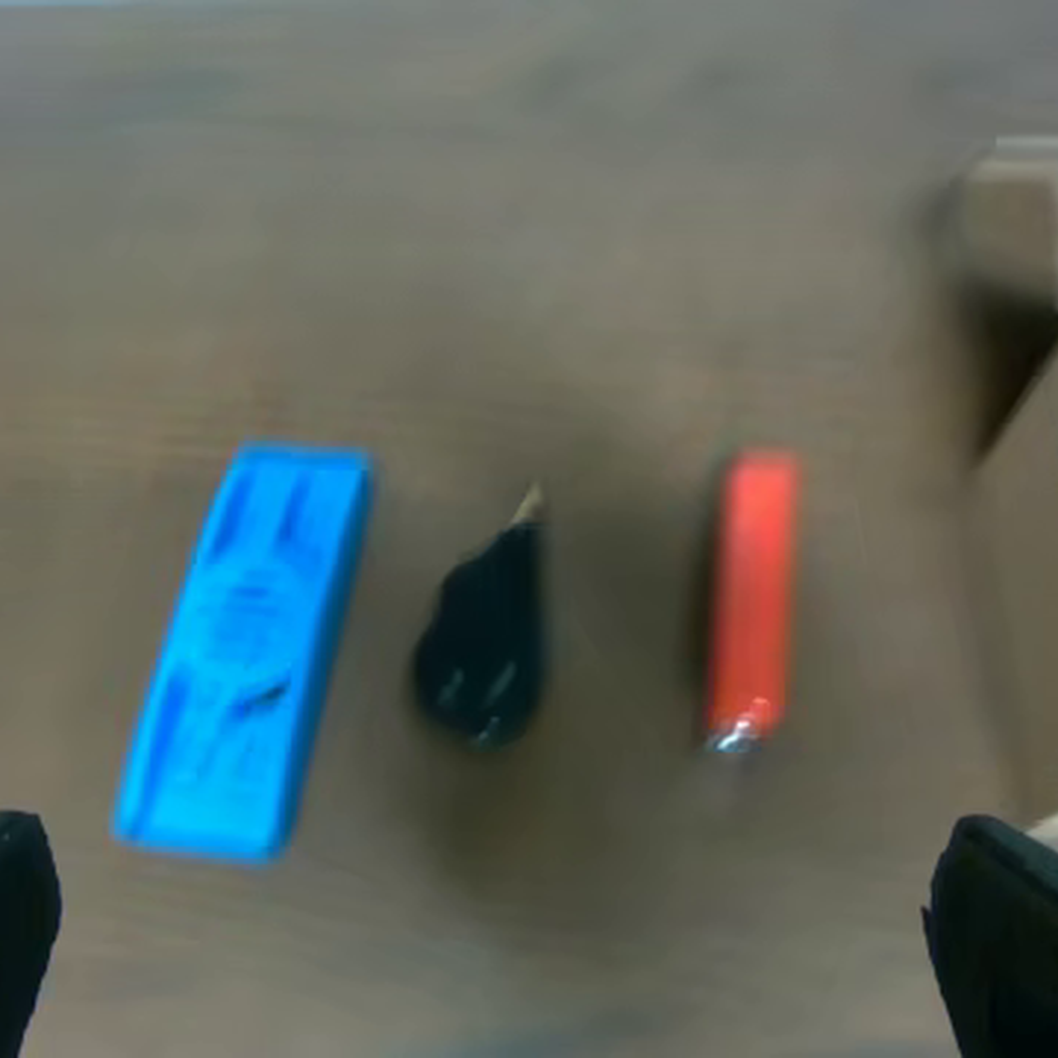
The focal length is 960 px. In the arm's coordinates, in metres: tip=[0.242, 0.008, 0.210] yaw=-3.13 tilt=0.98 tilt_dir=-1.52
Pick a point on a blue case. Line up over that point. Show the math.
Blue case: at (239, 677)
Going straight down, the gripper lands at: (525, 1009)
Gap right in the picture ~ -0.092 m
Gap up in the picture ~ 0.097 m
Picture right, in the arm's axes = (cos(yaw), sin(yaw)) = (cos(-3.13), sin(-3.13)) = (-1.000, -0.012)
Picture up, in the arm's axes = (-sin(yaw), cos(yaw)) = (0.012, -1.000)
Move = gap right * picture right + gap up * picture up = -0.092 * (-1.000, -0.012) + 0.097 * (0.012, -1.000) = (0.093, -0.096) m
Goal = tip + move = (0.242, 0.008) + (0.093, -0.096) = (0.335, -0.088) m
Distance to move = sqrt(0.093**2 + (-0.096)**2) = 0.134 m
Lined up already (within 0.02 m)? 0.134 >= 0.02, so no
